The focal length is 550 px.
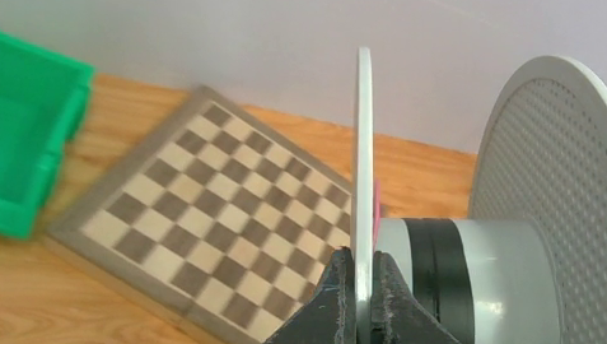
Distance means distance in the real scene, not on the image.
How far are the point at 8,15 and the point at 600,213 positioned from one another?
0.642 m

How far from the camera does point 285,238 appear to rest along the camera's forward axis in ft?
2.039

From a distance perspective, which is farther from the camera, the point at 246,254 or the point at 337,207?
the point at 337,207

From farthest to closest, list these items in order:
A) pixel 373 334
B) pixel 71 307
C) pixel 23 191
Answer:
pixel 23 191, pixel 71 307, pixel 373 334

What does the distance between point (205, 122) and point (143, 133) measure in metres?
0.071

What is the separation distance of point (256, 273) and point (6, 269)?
0.220 m

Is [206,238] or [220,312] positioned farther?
[206,238]

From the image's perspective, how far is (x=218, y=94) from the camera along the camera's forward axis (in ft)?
2.370

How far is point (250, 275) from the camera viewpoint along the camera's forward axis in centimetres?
57.0

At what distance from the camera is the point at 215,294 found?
0.541 m

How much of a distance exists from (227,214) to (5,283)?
0.210 metres

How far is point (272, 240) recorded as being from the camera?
0.612m

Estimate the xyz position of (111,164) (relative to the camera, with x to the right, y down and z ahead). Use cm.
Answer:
(-20.2, -0.6, 61.5)

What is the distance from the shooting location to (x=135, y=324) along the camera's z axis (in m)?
0.517

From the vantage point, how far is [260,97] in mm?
768

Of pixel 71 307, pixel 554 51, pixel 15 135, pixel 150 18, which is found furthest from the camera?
pixel 554 51

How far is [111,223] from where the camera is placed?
54.5 centimetres

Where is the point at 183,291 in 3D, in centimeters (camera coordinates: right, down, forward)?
(-11.1, 11.2, 52.9)

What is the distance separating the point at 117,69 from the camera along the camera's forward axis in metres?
0.694

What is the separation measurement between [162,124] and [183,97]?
86 millimetres

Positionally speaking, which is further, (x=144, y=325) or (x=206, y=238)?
(x=206, y=238)

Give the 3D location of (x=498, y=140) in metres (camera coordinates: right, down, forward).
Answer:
(0.078, -0.012, 0.213)

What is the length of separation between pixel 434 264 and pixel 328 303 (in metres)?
0.078
